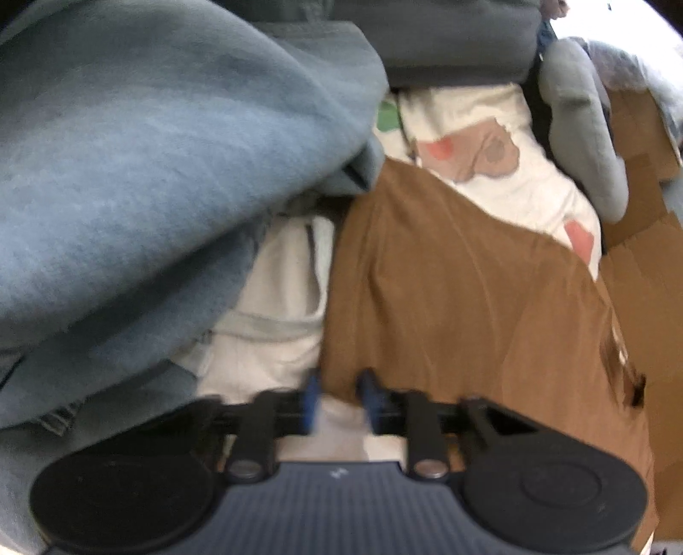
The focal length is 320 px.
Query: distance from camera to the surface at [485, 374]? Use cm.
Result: 17.1 cm
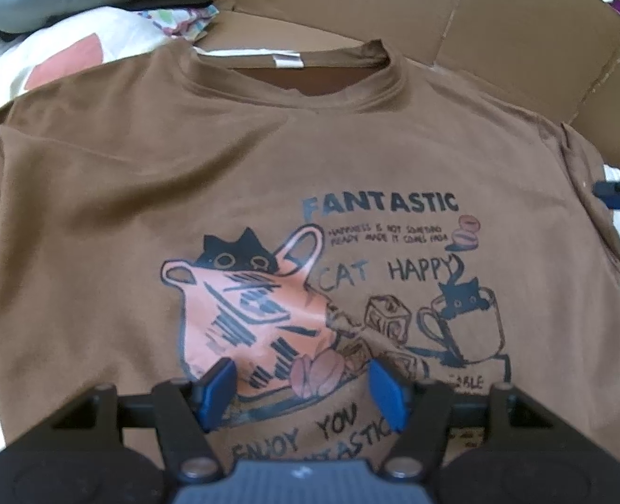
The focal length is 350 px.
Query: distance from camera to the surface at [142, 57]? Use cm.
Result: 23.0 cm
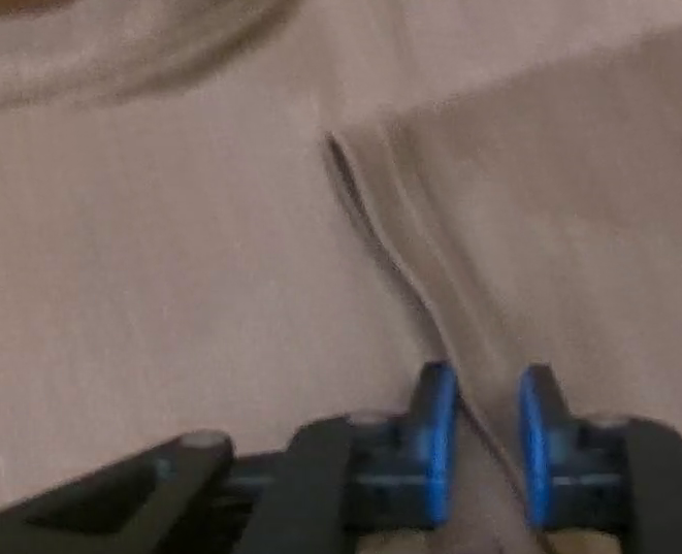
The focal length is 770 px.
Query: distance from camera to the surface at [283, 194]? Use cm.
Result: 16.5 cm
